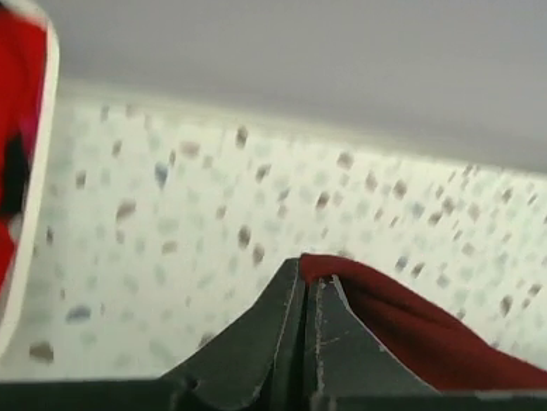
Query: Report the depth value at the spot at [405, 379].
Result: The depth is 7.5 cm.
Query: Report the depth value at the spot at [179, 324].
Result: The depth is 50.2 cm.
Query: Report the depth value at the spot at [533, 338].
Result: The depth is 63.0 cm.
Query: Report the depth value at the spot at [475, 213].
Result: The depth is 68.8 cm.
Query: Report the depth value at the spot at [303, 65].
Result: The depth is 58.1 cm.
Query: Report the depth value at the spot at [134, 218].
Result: The depth is 53.2 cm.
